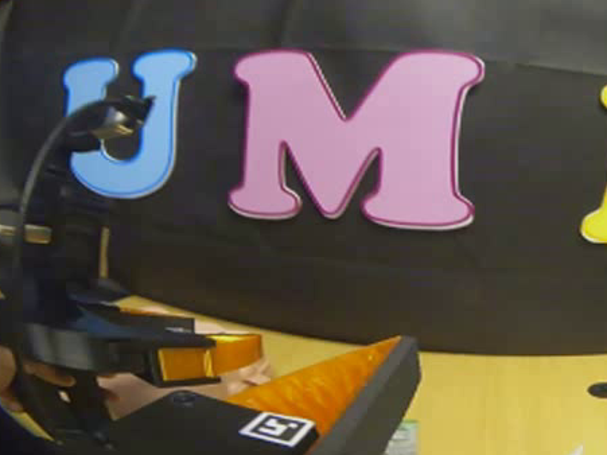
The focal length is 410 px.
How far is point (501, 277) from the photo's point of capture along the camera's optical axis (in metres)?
0.55

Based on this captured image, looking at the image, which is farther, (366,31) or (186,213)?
(186,213)

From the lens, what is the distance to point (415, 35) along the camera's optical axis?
0.49m

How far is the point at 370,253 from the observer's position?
61.3cm

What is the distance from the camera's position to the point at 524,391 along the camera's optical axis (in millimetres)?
516

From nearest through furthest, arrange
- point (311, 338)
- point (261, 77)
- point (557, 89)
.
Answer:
point (557, 89), point (261, 77), point (311, 338)

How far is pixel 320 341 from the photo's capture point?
762mm

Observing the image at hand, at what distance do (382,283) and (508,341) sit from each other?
0.23 meters

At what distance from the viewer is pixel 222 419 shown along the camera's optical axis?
8.9 centimetres

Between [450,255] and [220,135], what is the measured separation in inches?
17.23

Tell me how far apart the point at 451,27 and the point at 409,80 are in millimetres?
103

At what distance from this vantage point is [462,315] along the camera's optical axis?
591mm

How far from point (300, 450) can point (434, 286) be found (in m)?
0.55

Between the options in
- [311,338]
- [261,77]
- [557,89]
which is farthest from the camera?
[311,338]

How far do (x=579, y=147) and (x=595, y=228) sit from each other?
0.14 metres

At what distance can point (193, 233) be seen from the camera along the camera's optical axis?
744 millimetres

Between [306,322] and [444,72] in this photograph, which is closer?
[444,72]

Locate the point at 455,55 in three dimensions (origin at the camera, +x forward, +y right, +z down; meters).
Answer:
(0.479, 0.186, -0.264)

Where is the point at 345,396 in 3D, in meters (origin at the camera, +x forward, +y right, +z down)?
(0.108, 0.006, 0.054)

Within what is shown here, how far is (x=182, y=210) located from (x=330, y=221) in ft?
1.02

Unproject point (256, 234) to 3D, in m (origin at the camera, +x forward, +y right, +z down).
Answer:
(0.687, -0.084, 0.015)

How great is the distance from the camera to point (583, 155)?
44.6 cm

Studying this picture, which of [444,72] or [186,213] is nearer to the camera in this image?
[444,72]
